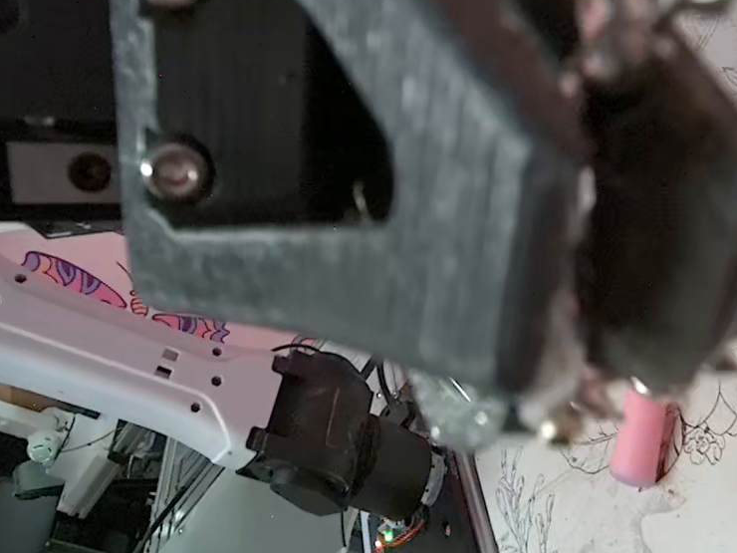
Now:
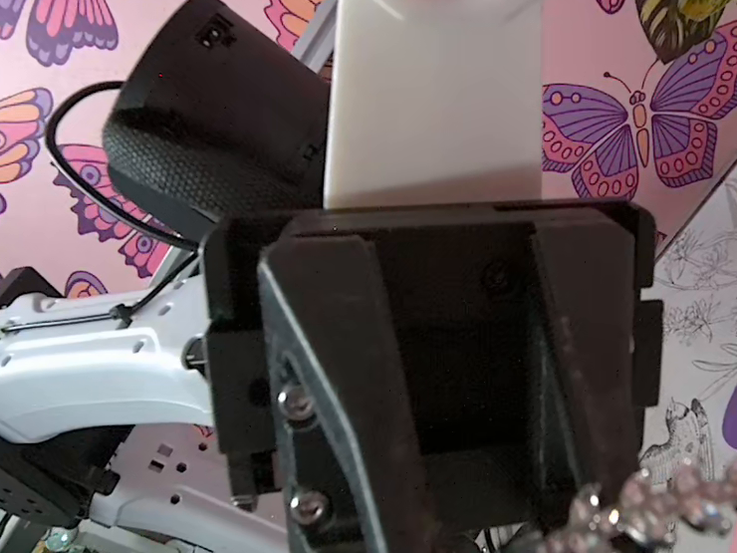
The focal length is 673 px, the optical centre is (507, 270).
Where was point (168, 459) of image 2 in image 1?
out of view
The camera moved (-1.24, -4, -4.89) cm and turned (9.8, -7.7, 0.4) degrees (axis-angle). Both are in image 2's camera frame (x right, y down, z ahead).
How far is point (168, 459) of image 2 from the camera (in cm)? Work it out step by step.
Same point in image 1: out of view, so can't triangulate
Estimated depth ≈ 42.3 cm
